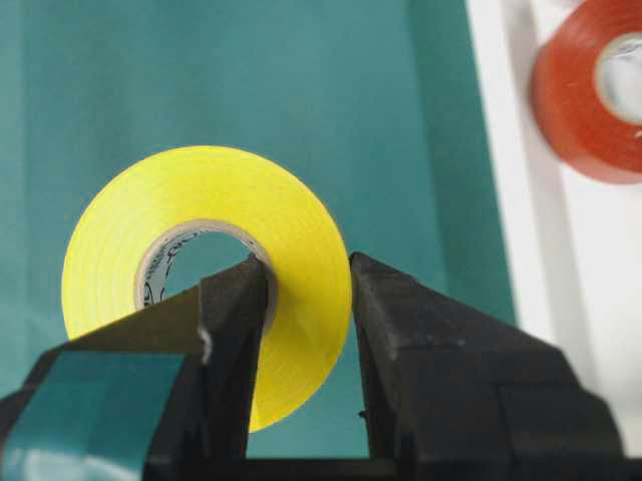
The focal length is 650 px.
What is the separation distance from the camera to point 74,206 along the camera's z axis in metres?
0.248

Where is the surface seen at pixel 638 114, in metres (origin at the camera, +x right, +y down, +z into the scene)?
(0.131, -0.055, 0.264)

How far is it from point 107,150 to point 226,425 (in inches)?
6.65

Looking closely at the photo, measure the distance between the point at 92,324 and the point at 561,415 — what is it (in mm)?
111

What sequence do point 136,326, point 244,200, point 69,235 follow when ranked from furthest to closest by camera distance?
1. point 69,235
2. point 244,200
3. point 136,326

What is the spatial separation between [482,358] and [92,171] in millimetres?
200

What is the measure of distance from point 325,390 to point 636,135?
0.151 m

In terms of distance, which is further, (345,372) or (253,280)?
(345,372)

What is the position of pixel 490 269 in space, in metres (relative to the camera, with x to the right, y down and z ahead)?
(0.068, 0.007, 0.257)

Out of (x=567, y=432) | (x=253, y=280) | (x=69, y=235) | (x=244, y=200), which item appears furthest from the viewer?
(x=69, y=235)

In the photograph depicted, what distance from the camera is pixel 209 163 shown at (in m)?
0.155

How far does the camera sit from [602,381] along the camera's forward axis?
25.3 cm

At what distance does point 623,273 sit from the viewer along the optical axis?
0.847ft

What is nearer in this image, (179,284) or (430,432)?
(430,432)

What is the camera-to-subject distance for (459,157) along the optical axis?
261 millimetres

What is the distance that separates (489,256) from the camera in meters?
0.257

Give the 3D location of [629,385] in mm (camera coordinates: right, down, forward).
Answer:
(122, 53, 253)

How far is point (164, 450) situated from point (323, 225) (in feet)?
0.273

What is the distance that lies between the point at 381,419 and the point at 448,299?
2.6cm

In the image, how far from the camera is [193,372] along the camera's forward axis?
0.274ft

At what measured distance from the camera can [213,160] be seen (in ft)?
0.507

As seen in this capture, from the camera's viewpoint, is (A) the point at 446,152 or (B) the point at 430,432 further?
(A) the point at 446,152

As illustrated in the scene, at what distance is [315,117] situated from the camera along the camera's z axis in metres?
0.259
